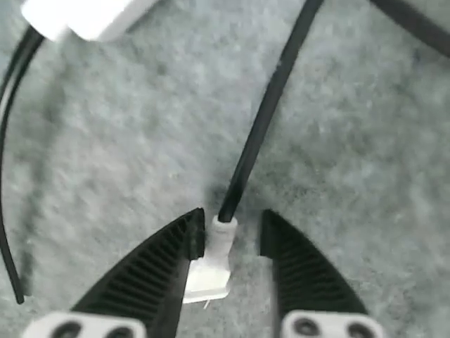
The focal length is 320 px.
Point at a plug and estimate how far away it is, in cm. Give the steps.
Pixel: (209, 271)
Endpoints: (205, 300), (216, 215)
Span in the image = √((216 - 205)² + (300 - 215)²) = 86 px
Actual span ≈ 3.7 cm
Depth = focal length × actual span / span in the image = 320 × 3.7 / 86 = 13.8 cm
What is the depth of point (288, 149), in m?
0.122
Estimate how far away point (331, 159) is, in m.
0.123
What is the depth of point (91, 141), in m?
0.121
